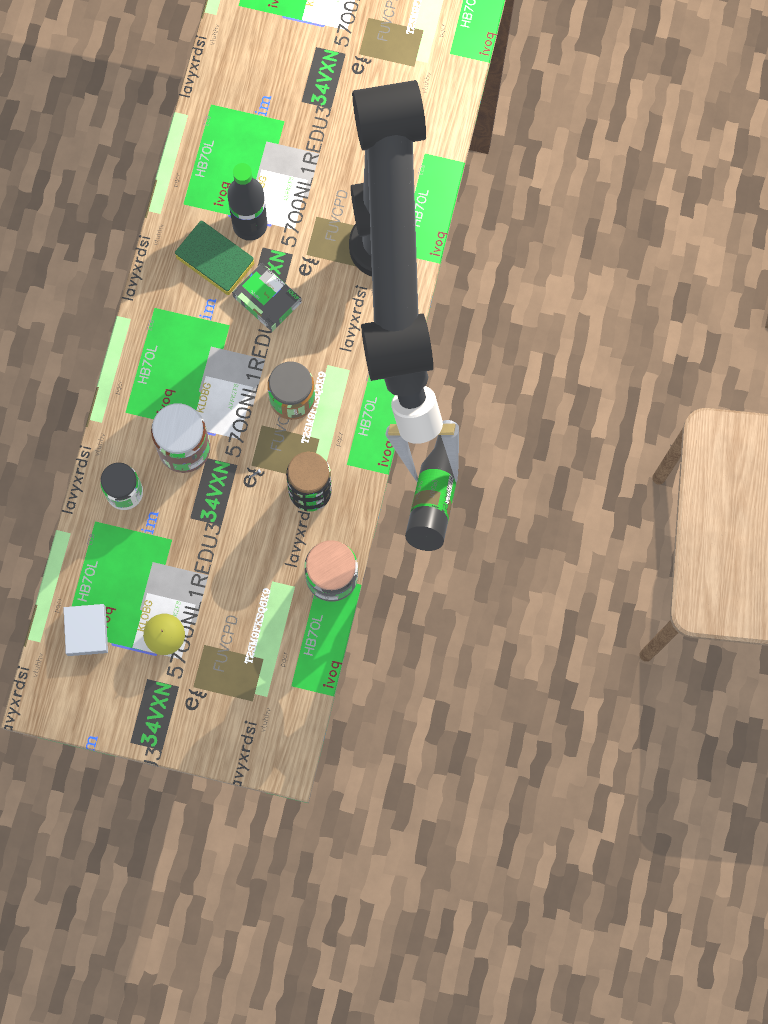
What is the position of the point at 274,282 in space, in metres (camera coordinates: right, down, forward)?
(-0.185, -0.387, 3.299)

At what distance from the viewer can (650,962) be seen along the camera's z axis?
12.893ft

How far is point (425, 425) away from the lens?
2.915 metres

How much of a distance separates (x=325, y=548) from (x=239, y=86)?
862 mm

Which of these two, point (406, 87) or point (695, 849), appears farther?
point (695, 849)

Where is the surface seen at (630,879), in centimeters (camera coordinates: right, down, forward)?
(50.0, 74.5, 396.5)

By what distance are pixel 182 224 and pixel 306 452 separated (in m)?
0.508

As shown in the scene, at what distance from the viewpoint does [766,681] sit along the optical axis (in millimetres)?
4057

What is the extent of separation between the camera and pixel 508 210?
4.274 meters

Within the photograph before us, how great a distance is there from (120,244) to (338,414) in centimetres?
116.3

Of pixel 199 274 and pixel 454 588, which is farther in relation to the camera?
pixel 454 588

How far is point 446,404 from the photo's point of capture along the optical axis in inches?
164.43

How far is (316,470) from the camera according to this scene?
3114 mm

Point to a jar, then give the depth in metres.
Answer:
(331,571), 3.114 metres

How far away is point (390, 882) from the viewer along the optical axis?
395.7 cm

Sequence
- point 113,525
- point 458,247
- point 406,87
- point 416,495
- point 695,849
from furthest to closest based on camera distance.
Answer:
1. point 458,247
2. point 695,849
3. point 113,525
4. point 416,495
5. point 406,87

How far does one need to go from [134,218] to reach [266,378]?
110.7cm

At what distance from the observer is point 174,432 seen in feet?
10.271
